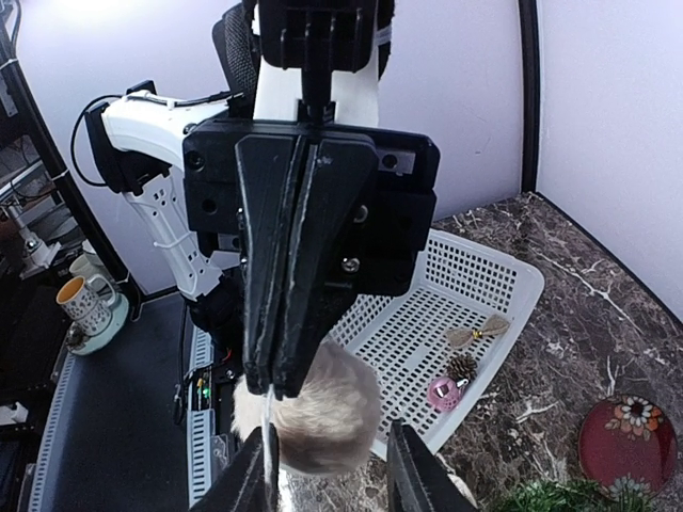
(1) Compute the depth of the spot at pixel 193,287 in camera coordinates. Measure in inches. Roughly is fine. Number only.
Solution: 20
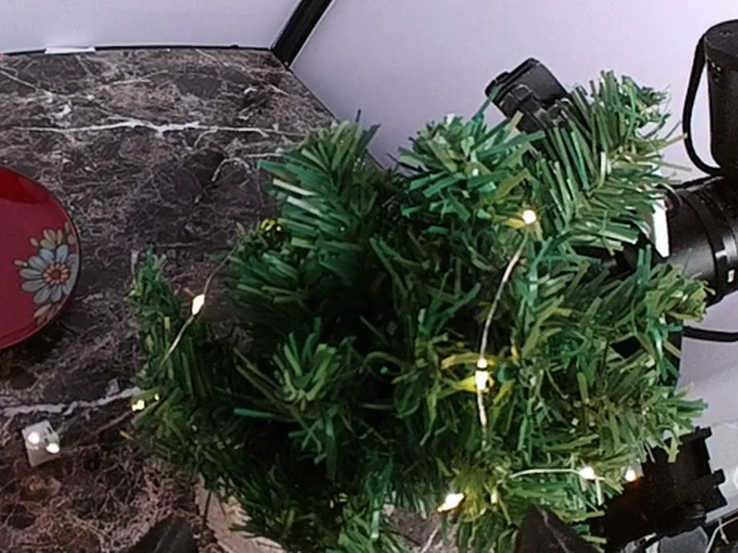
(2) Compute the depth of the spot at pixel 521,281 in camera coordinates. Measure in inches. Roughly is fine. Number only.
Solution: 5
